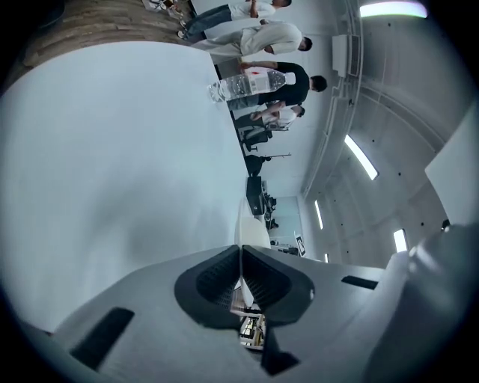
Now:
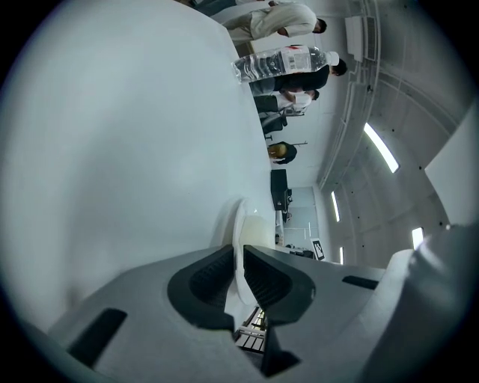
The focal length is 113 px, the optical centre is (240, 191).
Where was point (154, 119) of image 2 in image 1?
[145, 150]
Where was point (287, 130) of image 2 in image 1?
[271, 142]
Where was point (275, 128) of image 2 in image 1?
[261, 140]
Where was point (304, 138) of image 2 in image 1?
[288, 150]
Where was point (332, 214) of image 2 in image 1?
[316, 222]
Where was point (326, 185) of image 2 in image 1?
[310, 195]
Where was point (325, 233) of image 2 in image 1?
[310, 241]
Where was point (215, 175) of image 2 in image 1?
[185, 185]
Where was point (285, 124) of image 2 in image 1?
[270, 136]
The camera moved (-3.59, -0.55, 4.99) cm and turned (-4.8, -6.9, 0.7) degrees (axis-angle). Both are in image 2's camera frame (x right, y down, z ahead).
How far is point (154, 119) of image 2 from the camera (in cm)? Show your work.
Match in image 1: (145, 150)
Lens distortion: too large to triangulate
Estimated depth ≈ 5.4 cm
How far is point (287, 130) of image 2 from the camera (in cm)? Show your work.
Match in image 1: (271, 142)
Lens distortion: too large to triangulate
Estimated depth ≈ 335.2 cm
